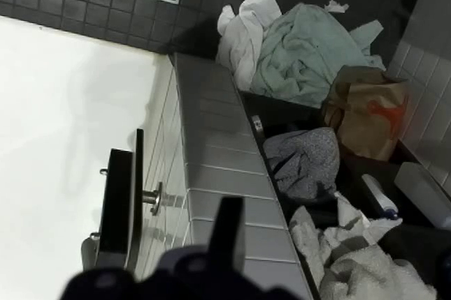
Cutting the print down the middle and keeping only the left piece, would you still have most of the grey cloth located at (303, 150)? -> no
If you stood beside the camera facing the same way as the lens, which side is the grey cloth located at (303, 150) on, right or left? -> right
